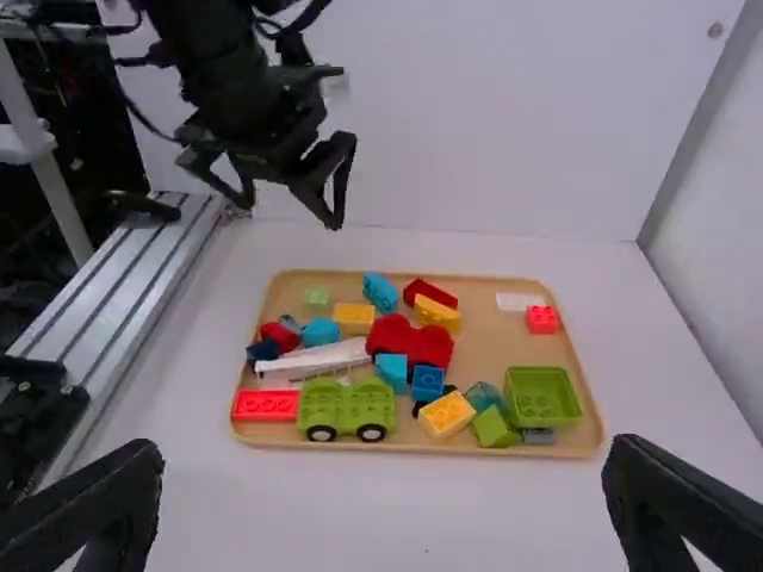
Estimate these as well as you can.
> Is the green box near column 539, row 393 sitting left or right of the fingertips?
Right
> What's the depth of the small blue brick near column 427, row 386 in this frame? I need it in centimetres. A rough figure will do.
About 48cm
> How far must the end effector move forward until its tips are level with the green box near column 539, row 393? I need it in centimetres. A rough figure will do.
About 31cm
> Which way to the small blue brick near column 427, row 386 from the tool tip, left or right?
Right
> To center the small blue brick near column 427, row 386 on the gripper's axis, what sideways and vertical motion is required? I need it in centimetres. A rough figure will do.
4cm to the right, 23cm down
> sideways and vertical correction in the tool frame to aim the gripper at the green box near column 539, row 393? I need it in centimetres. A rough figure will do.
16cm to the right, 23cm down
